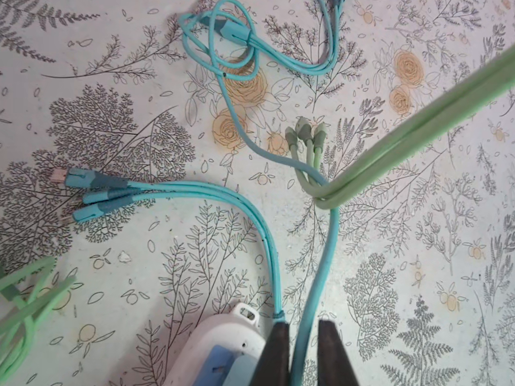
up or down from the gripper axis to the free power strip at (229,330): down
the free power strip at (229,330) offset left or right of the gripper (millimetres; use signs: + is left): 43
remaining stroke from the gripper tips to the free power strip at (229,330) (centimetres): 6.6
